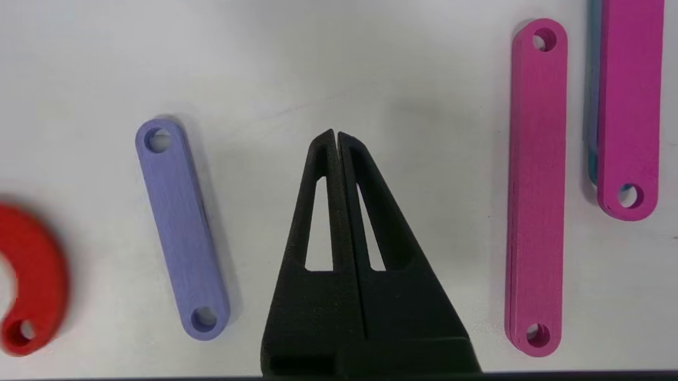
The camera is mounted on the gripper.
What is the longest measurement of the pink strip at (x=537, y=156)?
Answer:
About 12.8 centimetres
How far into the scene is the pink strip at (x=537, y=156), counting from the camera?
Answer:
About 15.0 centimetres
